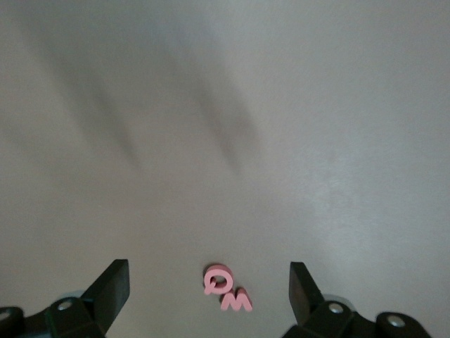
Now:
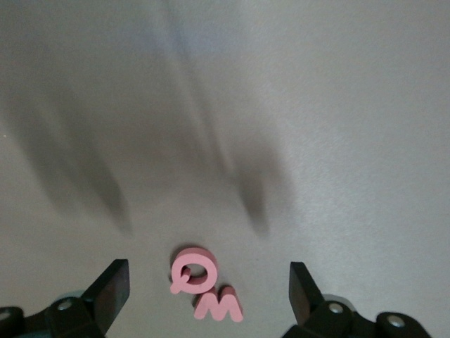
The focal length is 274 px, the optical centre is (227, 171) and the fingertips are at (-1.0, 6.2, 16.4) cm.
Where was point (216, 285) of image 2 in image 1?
[233, 287]
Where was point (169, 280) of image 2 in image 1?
[203, 286]
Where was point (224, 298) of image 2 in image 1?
[239, 296]
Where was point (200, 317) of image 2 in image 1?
[224, 309]
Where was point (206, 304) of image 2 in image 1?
[227, 300]
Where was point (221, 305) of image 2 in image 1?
[237, 300]
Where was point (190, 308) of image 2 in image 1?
[217, 303]
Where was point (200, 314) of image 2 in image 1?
[224, 307]
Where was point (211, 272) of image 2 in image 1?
[229, 280]
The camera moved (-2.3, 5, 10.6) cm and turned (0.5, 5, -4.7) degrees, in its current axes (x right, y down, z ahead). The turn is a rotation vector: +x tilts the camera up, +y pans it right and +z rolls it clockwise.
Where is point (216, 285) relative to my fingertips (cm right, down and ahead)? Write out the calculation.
Match in image 1: (233, 287)
Lens distortion: small
With the camera's turn undone = (233, 287) rotated by (-0.5, -5, 4.7) degrees = (199, 289)
Parallax in x = 199 − 216 = -17 px
Pixels from centre = 199 − 227 = -28 px
Depth = (focal length × move right − pixels from centre × move ahead) / parallax = (274 × (-2.3) − (-28) × 10.6) / (-17) = (-630.2 − (-296.8)) / (-17) = -333.4 / (-17) = 19.6 cm
Right of the camera = (x − centre x) × depth / focal length = (216 − 227) × 19.6 / 274 = -0.8 cm
Down from the camera = (y − centre y) × depth / focal length = (285 − 171) × 19.6 / 274 = 8.2 cm
Offset = (right, down, depth) − fingertips = (-0.8, 8.2, 19.6) − (-1.0, 6.2, 16.4) = (0.2, 2.0, 3.2) cm
Between the fingers? no
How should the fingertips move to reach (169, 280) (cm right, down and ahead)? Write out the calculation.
Match in image 1: (203, 286)
Lens distortion: small
With the camera's turn undone = (203, 286) rotated by (-0.5, -5, 4.7) degrees = (169, 287)
Parallax in y = 287 − 280 = 7 px, too small to triangulate
Depth ≈ 19.6 cm
Right of the camera = (x − centre x) × depth / focal length = (169 − 227) × 19.6 / 274 = -4.1 cm
Down from the camera = (y − centre y) × depth / focal length = (280 − 171) × 19.6 / 274 = 7.8 cm
Offset = (right, down, depth) − fingertips = (-4.1, 7.8, 19.6) − (-1.0, 6.2, 16.4) = (-3.1, 1.6, 3.2) cm
Between the fingers? no
